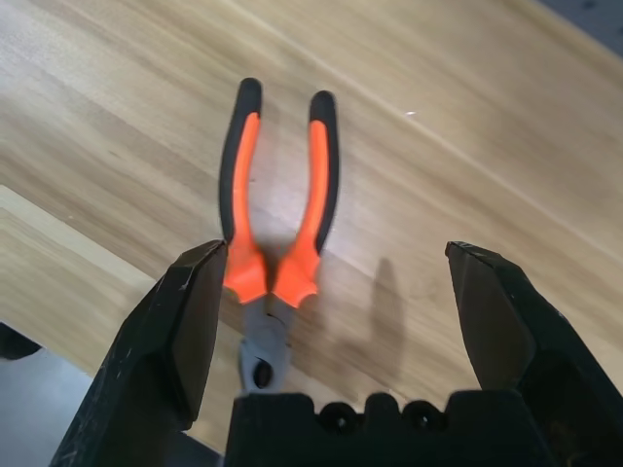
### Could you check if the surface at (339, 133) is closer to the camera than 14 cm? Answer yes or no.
no

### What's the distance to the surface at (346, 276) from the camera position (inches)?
About 7.5 in.

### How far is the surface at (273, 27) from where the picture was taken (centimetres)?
Close to 19.9 cm.

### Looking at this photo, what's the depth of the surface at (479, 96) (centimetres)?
It's roughly 20.4 cm from the lens.

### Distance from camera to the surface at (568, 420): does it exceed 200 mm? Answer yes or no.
no

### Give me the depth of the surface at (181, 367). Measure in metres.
Its depth is about 0.082 m.

